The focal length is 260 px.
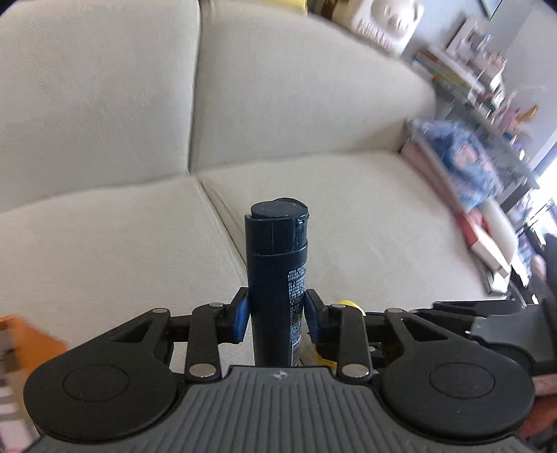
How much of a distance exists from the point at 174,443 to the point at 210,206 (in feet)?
1.104

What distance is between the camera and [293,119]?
44.4 cm

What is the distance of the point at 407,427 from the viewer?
0.128ft

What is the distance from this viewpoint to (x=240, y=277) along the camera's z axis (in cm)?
30.5

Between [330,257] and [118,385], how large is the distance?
1.116 feet

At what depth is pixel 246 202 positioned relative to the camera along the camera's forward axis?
379 millimetres

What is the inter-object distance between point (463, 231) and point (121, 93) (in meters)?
0.744

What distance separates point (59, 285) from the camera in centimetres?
21.0

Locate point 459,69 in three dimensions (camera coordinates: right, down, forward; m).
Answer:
(0.647, -0.598, 0.632)

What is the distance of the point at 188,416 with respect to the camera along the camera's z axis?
44mm

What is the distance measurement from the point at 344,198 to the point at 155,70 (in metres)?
0.372

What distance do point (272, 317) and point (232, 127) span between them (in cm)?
34.7

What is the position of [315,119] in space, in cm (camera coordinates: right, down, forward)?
(6.8, -22.3, 47.0)

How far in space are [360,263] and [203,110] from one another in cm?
32.9

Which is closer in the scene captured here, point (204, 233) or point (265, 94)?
point (204, 233)

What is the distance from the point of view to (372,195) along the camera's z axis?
500 mm

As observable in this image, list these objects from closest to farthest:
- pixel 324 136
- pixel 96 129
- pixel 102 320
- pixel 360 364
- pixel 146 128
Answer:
pixel 360 364
pixel 102 320
pixel 96 129
pixel 146 128
pixel 324 136

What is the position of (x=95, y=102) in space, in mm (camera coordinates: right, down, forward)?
(-232, -167, 236)

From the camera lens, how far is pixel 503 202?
1.250 meters

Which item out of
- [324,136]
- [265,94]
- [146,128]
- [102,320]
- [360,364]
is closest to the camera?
[360,364]

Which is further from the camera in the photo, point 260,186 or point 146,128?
point 260,186

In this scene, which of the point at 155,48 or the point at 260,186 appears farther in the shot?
the point at 260,186

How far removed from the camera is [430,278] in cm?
41.1
